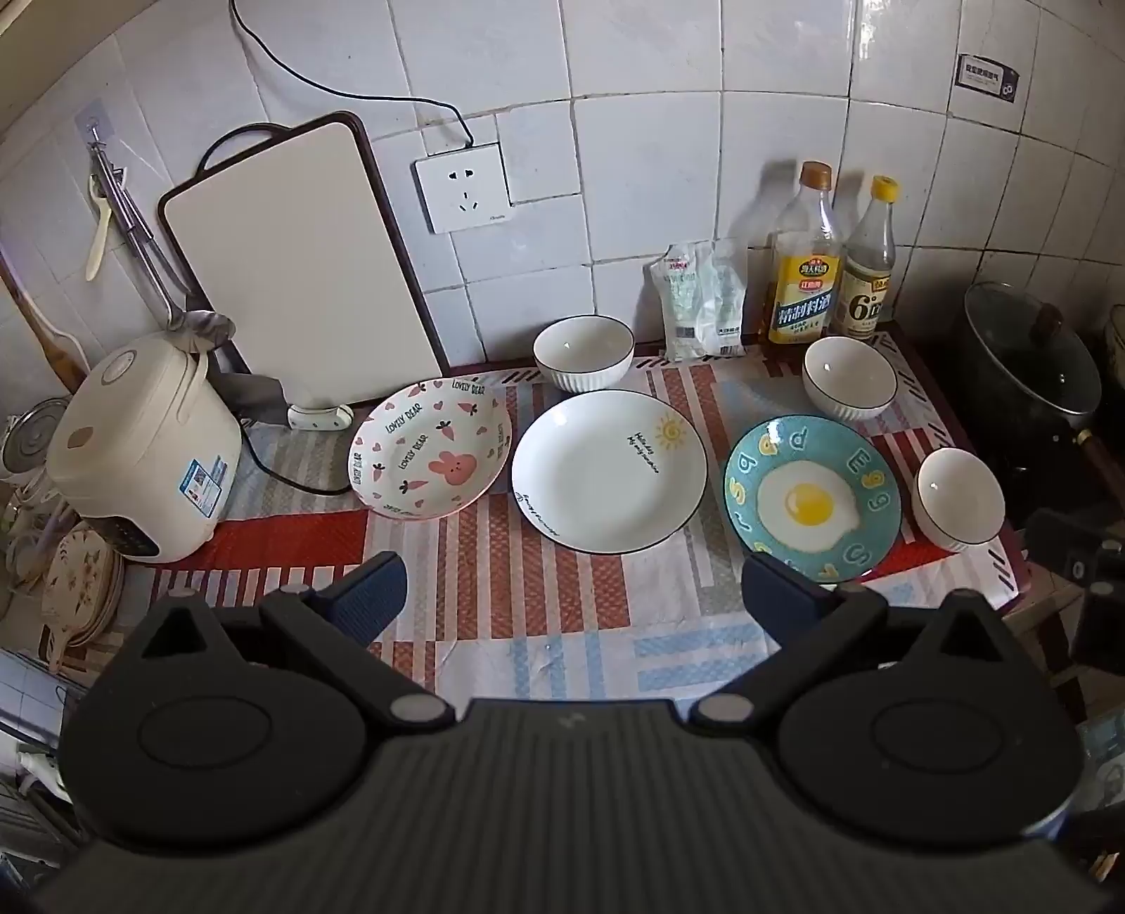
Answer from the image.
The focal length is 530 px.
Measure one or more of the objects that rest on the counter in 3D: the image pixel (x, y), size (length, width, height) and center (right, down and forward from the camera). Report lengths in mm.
1. white ribbed bowl: [958, 504]; [134, 111, 61]; [414, 60, 451] mm
2. white plate: [602, 472]; [195, 191, 26]; [52, 15, 557] mm
3. white ribbed bowl: [846, 379]; [125, 120, 60]; [341, -78, 559] mm
4. pink bear plate: [429, 450]; [192, 175, 23]; [-157, -11, 607] mm
5. white ribbed bowl: [579, 353]; [120, 116, 66]; [23, -112, 625] mm

